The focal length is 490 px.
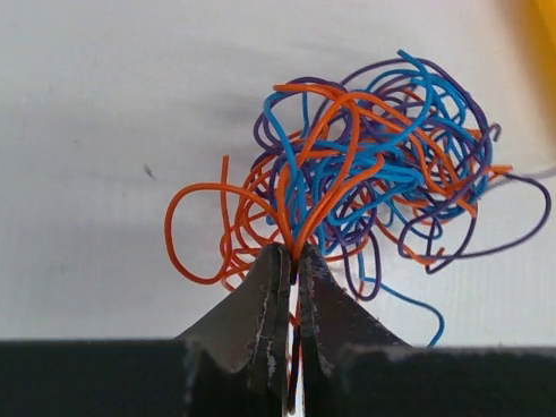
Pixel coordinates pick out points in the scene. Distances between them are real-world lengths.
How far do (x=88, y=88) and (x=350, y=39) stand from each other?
0.12 m

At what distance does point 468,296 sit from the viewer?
0.795 feet

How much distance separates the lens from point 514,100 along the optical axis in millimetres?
252

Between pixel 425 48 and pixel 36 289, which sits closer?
pixel 36 289

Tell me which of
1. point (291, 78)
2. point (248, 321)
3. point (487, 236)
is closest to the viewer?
point (248, 321)

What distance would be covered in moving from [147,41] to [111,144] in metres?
0.05

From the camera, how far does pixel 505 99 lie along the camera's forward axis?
0.823 feet

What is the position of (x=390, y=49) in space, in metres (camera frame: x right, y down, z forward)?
(0.054, -0.078, 0.237)

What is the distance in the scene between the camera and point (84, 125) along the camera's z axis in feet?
0.67

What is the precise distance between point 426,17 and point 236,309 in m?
0.20

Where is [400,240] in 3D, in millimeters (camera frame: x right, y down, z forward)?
(57, 15, 232)

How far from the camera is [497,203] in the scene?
248 millimetres

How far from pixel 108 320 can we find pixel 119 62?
4.22 inches

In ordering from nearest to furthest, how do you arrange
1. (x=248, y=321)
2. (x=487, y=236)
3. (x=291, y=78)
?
(x=248, y=321)
(x=291, y=78)
(x=487, y=236)

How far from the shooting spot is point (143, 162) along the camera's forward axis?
0.21 meters

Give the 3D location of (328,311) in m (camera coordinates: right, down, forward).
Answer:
(0.009, 0.019, 0.092)

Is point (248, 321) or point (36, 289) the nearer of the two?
point (248, 321)

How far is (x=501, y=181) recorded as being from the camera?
24.9 cm

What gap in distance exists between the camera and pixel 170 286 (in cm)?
21.0

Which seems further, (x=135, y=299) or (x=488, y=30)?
(x=488, y=30)

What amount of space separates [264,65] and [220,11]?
0.03 metres

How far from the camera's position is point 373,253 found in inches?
9.11

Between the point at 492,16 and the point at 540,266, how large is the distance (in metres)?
0.13
